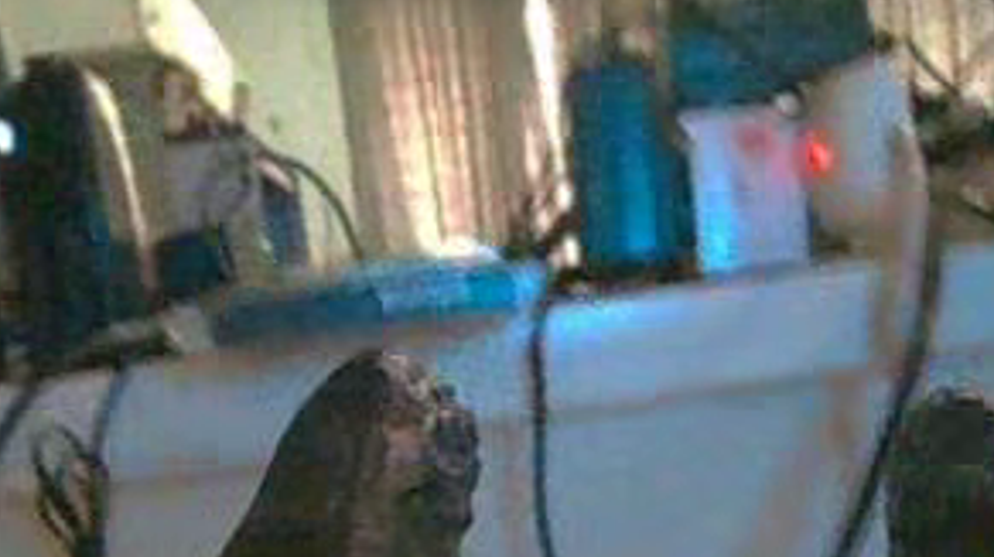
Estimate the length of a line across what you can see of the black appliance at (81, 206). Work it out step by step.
Real size ≈ 5.4 cm
Edges: (9, 216), (147, 197)
Apparent size = √((147 - 9)² + (216 - 197)²) = 139 px
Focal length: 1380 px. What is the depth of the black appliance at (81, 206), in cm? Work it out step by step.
Depth = focal length · real size / apparent size = 1380 · 5.4 / 139 = 53.6 cm
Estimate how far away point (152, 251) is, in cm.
51.0
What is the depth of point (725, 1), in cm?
54.5
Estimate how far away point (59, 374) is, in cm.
46.4
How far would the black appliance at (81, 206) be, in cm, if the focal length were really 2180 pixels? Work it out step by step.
Depth = focal length · real size / apparent size = 2180 · 5.4 / 139 = 84.7 cm
